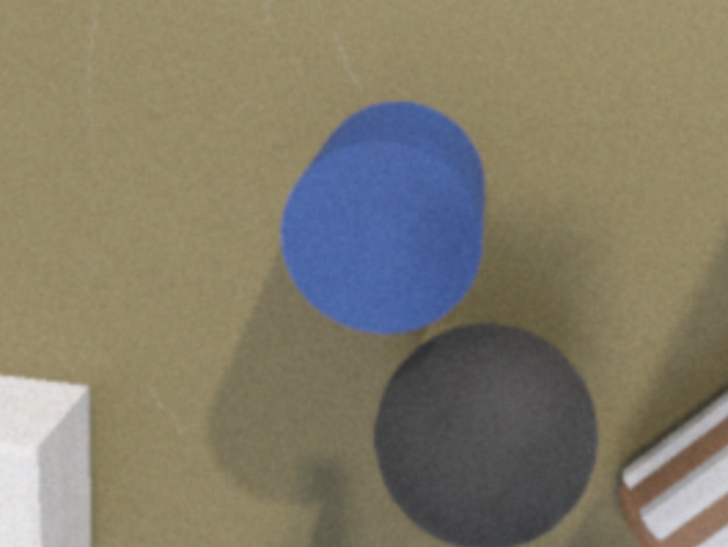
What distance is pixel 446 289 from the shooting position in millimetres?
166

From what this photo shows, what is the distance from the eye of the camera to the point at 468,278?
16.5cm

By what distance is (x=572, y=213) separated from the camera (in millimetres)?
193

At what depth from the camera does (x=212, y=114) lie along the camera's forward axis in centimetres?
19.5

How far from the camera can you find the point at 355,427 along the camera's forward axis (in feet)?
0.71

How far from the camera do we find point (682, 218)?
0.624 ft

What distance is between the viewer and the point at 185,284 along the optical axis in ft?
0.69

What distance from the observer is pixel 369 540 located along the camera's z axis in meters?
0.23
